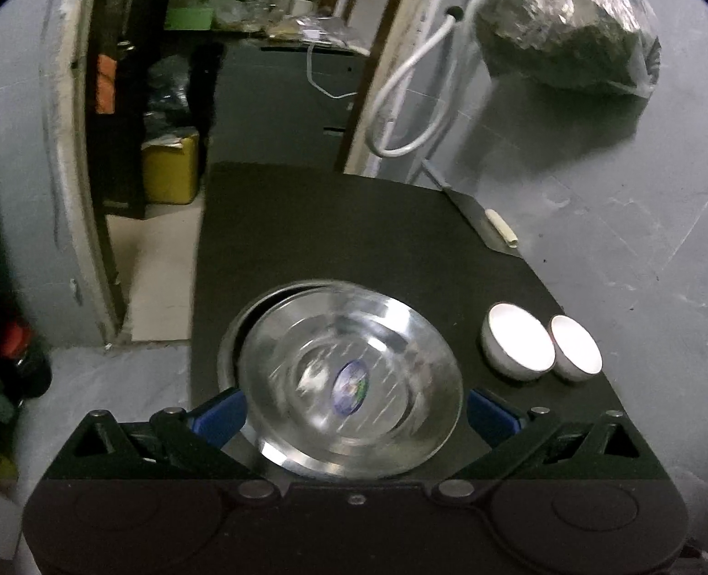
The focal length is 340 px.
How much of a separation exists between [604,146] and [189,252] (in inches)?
56.94

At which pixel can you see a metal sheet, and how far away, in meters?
(476,217), 0.555 meters

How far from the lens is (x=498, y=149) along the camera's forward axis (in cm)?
55.5

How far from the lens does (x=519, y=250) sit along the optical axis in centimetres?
52.3

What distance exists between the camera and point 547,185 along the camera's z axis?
464 mm

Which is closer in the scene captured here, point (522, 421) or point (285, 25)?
point (522, 421)

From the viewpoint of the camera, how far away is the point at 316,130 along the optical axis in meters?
1.058

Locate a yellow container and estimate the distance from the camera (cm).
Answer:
[170,169], 138.0 cm

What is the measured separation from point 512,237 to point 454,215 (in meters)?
0.105

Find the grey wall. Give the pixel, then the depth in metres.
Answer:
(627, 222), 0.337 metres

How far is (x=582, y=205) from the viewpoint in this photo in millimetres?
406

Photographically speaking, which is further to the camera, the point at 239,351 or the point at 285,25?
the point at 285,25

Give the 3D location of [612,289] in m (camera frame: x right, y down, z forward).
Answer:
(0.347, -0.003, 0.363)

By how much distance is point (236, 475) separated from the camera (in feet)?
0.208

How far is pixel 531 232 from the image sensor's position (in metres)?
0.499

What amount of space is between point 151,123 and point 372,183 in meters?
1.268

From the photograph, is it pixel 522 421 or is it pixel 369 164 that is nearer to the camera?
pixel 522 421

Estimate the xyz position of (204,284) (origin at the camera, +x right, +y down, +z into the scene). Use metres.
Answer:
(-0.134, -0.004, 0.287)

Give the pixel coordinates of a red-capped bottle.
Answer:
(15,345)

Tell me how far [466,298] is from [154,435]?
359mm

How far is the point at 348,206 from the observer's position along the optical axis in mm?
459
